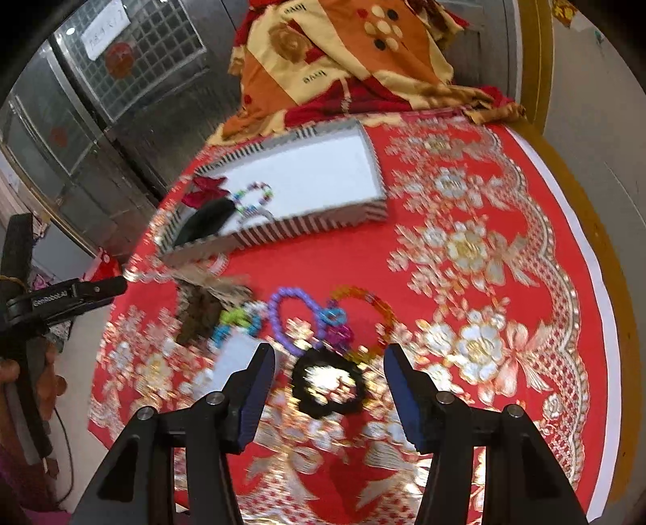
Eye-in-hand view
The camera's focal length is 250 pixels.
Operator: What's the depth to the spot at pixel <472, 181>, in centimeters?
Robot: 27.6
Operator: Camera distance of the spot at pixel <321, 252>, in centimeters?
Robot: 27.7
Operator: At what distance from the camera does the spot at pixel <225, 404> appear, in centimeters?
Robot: 7.3
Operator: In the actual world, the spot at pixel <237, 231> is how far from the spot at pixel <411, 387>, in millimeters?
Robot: 257
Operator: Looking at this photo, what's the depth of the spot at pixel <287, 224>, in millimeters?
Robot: 273
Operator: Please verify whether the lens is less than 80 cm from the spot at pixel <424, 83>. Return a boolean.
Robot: True
